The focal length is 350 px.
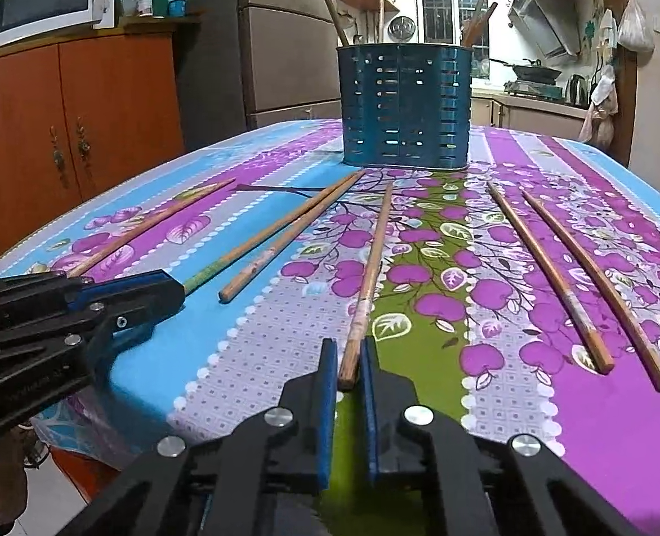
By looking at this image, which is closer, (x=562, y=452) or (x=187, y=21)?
(x=562, y=452)

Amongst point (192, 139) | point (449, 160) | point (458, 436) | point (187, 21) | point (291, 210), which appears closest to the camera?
point (458, 436)

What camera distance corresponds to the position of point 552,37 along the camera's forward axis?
1.62m

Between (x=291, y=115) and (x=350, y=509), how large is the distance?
3.872 ft

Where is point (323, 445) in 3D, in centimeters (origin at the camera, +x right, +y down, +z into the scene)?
(-0.2, 4.0, 7.0)

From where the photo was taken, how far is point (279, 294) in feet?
0.58

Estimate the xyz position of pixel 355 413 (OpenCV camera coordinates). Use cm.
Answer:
(0.8, 4.9, 11.0)

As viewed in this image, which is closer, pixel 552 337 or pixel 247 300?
pixel 552 337

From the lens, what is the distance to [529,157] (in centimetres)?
42.3

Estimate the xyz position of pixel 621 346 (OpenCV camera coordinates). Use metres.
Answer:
(0.135, 0.037, 0.115)

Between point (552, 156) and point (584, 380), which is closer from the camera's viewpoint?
point (584, 380)

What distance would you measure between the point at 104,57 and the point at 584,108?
2201mm

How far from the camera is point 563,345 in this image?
0.12 m

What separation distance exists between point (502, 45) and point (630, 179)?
333.4 cm

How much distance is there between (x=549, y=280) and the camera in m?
0.17

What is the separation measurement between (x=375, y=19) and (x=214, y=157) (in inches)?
135.49

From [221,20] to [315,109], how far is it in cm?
50.2

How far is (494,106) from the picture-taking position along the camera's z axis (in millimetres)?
2183

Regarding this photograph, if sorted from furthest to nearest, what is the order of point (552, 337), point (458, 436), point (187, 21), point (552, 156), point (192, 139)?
point (192, 139) > point (187, 21) > point (552, 156) > point (552, 337) > point (458, 436)

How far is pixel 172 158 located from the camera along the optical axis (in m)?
1.00

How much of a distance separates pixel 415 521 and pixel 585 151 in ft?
2.31

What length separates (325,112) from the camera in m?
1.27

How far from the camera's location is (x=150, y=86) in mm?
839
